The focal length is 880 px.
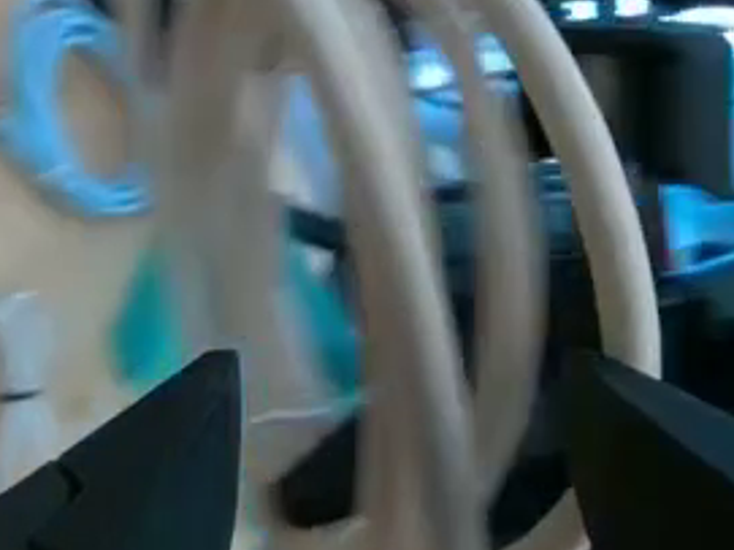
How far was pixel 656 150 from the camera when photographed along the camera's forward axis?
6.93 inches

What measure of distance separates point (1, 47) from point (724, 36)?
1.416 ft

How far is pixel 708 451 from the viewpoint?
0.079 m

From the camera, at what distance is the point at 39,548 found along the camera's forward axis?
6.0cm

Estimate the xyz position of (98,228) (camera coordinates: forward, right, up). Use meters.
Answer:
(0.559, -0.174, 0.030)

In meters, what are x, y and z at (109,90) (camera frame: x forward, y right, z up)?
(0.583, -0.176, 0.126)

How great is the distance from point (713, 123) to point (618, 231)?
66mm

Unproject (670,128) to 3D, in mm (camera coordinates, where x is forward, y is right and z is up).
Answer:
(172, 59, 29)

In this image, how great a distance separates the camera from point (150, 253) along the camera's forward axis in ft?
2.009

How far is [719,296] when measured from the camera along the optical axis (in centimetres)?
20.4

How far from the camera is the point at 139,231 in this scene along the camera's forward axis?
604mm

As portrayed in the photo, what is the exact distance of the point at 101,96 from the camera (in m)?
0.576

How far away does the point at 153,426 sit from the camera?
8.2cm

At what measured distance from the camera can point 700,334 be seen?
0.193 metres

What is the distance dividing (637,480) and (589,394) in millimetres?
13

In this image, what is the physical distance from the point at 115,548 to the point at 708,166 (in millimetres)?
145
